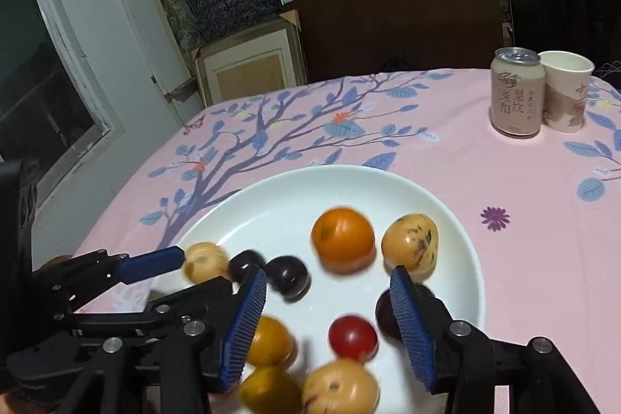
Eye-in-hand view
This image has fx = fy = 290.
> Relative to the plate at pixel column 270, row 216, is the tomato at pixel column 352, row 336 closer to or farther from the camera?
closer
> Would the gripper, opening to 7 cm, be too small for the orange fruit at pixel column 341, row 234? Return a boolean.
false
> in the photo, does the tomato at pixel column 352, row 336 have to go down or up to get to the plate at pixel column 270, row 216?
up
